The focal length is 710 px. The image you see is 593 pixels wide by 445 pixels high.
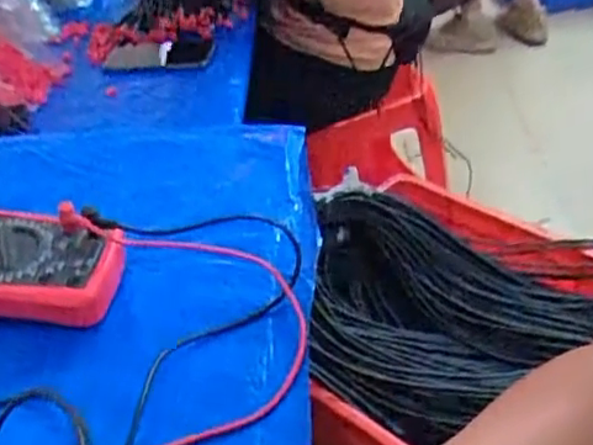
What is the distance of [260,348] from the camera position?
46.3cm

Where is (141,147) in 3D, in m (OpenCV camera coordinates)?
(-0.140, -0.067, 0.631)

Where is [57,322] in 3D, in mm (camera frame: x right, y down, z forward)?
(-160, 67, 469)

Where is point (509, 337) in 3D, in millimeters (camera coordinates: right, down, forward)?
(322, 174, 1103)

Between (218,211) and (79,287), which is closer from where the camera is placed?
(79,287)

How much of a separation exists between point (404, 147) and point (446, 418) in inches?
26.84

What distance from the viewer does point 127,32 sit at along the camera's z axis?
1.09 meters

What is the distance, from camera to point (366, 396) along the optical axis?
1.00 m

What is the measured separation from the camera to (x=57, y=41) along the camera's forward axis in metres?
1.12

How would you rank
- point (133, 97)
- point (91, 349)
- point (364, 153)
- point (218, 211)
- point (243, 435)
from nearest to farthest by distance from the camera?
point (243, 435)
point (91, 349)
point (218, 211)
point (133, 97)
point (364, 153)

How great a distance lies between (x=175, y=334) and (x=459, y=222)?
0.90 metres

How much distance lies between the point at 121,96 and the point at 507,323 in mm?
670

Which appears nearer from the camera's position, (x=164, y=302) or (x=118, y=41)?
(x=164, y=302)

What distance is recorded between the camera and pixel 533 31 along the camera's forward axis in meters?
2.65

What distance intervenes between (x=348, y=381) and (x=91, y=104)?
53.0cm

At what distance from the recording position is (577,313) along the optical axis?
1115mm

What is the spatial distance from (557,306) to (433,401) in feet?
0.85

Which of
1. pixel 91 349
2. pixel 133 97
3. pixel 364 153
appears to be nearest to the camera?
pixel 91 349

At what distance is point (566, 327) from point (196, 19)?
28.83 inches

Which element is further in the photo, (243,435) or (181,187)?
(181,187)

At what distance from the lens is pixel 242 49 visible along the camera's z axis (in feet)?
3.59

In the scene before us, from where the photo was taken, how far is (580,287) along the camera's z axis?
3.686 ft

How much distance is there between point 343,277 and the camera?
108.3 centimetres
